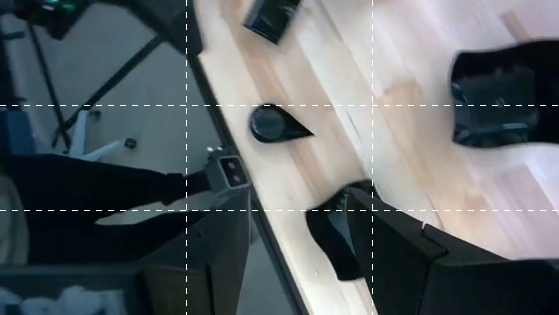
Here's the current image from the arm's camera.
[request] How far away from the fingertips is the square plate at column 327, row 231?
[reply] The square plate at column 327, row 231 is 8.6 inches away.
